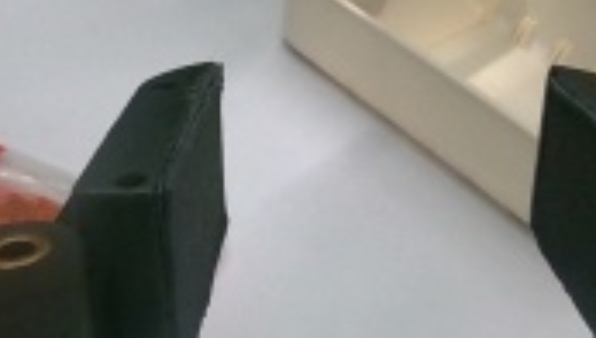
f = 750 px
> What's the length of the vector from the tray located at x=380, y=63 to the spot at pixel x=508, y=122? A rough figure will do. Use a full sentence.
Taking depth into account, the tray located at x=380, y=63 and the spot at pixel x=508, y=122 are 0.07 meters apart.
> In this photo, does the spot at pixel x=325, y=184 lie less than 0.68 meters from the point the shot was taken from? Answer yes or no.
Yes
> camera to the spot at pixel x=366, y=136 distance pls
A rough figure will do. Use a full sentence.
Relative to the camera, the spot at pixel x=366, y=136 sits at a depth of 0.35 meters.
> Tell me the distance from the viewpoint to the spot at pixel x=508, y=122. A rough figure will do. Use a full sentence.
Measured from the camera, the spot at pixel x=508, y=122 is 0.30 meters away.
